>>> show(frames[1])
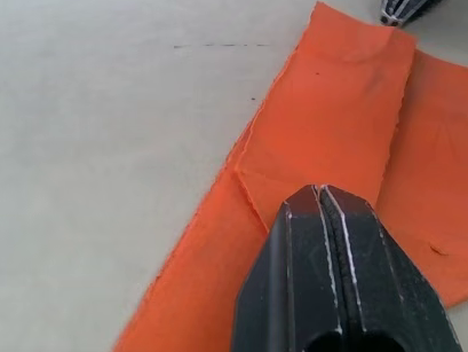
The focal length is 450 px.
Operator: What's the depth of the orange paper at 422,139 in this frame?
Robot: The camera is separated from the orange paper at 422,139 by 12.0 centimetres.
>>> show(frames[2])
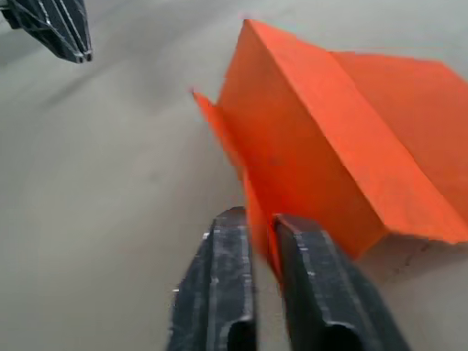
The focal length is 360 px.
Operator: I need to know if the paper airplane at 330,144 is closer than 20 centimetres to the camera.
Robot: Yes.
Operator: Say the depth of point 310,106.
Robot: Point 310,106 has a depth from the camera of 11.2 centimetres.
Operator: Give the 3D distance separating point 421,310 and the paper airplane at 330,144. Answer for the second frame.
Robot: A string stretched from point 421,310 to the paper airplane at 330,144 would measure 5.6 centimetres.
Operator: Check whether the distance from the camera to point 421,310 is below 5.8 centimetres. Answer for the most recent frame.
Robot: No.
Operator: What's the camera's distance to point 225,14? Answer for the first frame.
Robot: The distance between the lens and point 225,14 is 15.4 centimetres.
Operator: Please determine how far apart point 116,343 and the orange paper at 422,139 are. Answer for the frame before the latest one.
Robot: The estimated distance from the orange paper at 422,139 to point 116,343 is 9.1 centimetres.
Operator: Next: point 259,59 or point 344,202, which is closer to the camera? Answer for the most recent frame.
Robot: Comparing how far point 259,59 and point 344,202 are from the camera, the nearer is point 344,202.
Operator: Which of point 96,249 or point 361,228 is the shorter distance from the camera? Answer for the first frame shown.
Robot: When point 96,249 and point 361,228 are compared by distance to the camera, the closer is point 361,228.
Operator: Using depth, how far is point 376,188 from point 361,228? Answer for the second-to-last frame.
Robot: The 3D distance between point 376,188 and point 361,228 comes to 4.0 centimetres.
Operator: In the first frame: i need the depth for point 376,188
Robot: The scene depth at point 376,188 is 10.7 centimetres.
